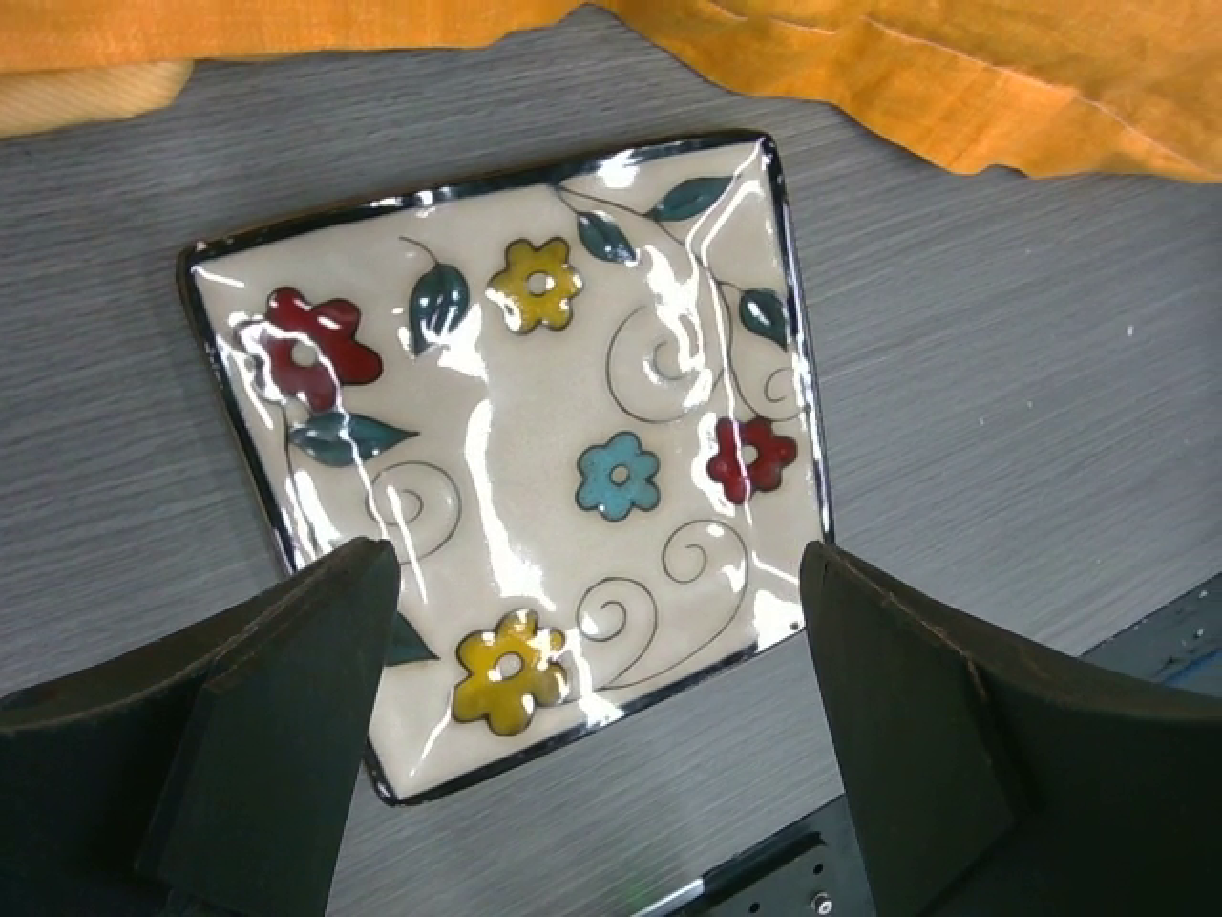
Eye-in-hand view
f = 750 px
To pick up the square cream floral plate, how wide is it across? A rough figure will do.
0.21 m
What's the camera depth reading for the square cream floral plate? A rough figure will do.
0.27 m
